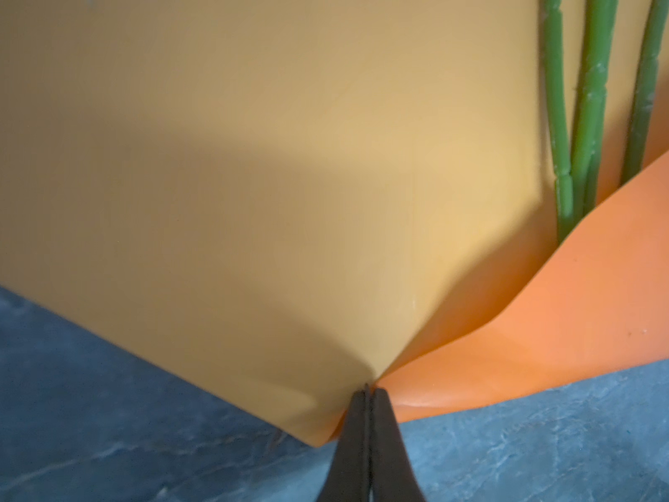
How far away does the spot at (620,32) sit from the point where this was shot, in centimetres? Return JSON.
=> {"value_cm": 9.6}
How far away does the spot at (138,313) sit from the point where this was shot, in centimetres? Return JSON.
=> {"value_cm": 7.4}
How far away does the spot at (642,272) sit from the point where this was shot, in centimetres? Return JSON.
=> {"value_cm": 10.3}
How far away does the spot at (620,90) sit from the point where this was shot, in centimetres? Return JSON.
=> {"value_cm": 10.2}
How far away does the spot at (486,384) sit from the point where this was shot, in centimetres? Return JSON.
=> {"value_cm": 10.5}
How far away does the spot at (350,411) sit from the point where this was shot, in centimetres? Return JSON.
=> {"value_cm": 8.2}
